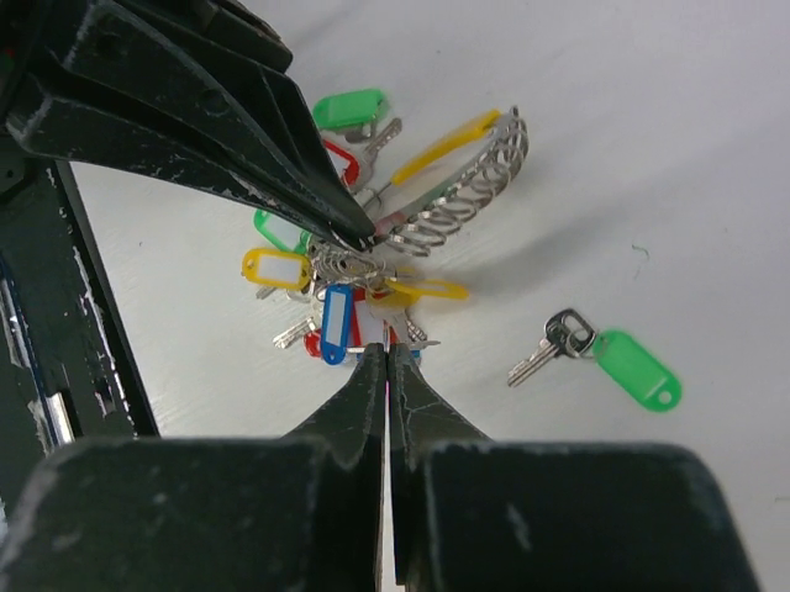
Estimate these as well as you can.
> Would the yellow tag at pixel <275, 268> go between two walls 5 cm apart?
A: No B: Yes
B
> What would you say the width of the green tag at pixel <646, 379> is?
A: 2.2 cm B: 1.0 cm
A
> How long is the green tag at pixel <646, 379> physically?
A: 1.7 cm B: 4.9 cm C: 2.4 cm D: 3.4 cm
B
> Find the distance between the green-tagged key at pixel <280, 233> and the camera.
A: 30.1 cm B: 6.7 cm C: 14.2 cm
A
> The green tag at pixel <646, 379> is how far from the camera?
A: 11.9 cm B: 24.0 cm C: 48.1 cm D: 5.9 cm
B
